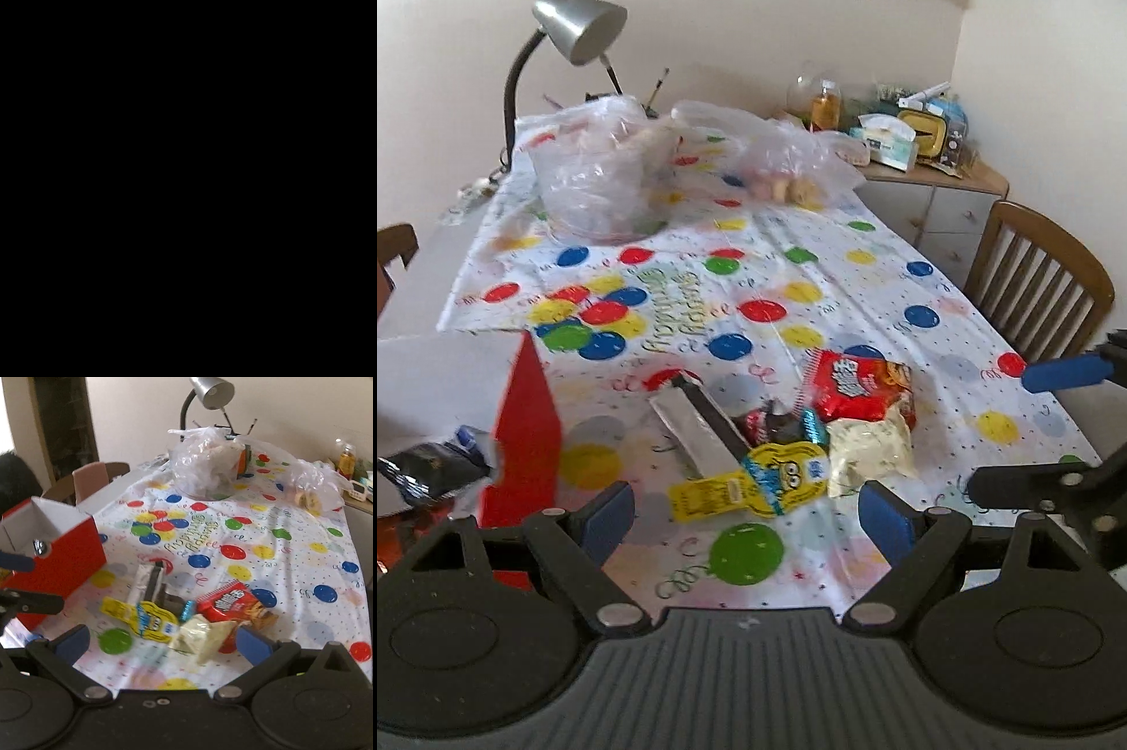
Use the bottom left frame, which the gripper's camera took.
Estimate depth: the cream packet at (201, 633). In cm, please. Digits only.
25.7
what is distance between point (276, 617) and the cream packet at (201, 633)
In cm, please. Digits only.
12.4
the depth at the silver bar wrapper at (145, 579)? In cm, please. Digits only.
36.3
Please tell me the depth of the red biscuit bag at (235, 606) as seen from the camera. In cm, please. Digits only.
30.6
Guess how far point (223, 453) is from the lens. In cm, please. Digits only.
53.2
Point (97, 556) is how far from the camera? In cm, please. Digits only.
39.5
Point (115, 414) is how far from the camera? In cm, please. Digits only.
101.2
